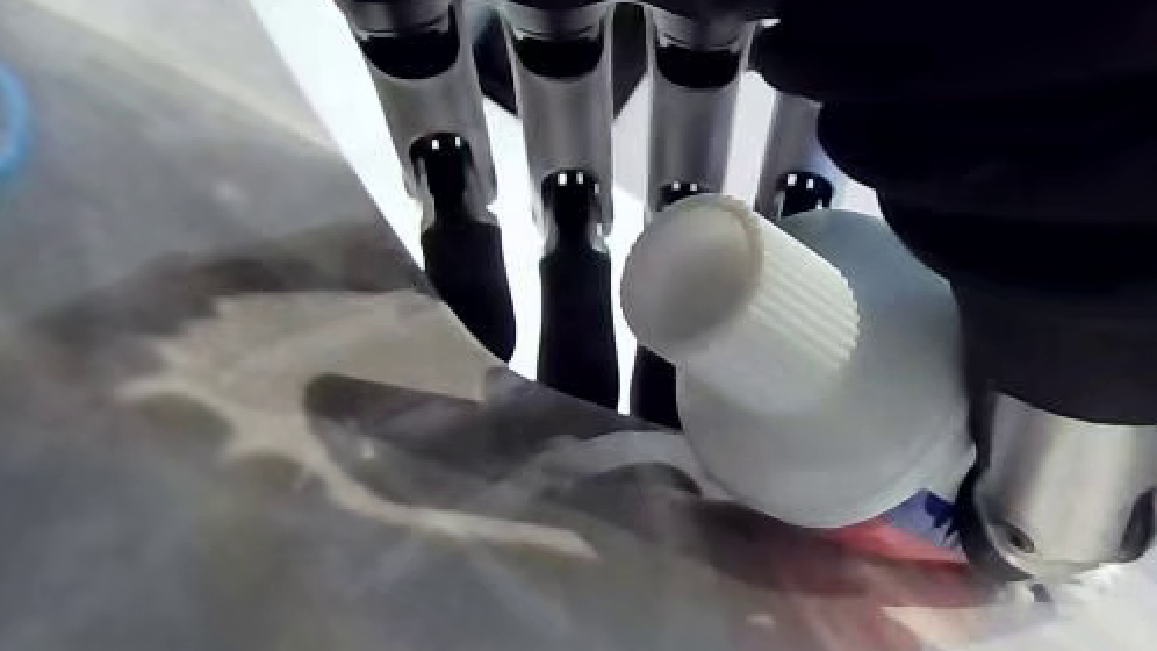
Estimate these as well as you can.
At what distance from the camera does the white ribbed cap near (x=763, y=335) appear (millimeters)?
About 90 mm.
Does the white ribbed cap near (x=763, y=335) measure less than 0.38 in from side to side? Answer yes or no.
No.
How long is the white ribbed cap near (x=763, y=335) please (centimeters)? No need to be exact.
About 3 cm.
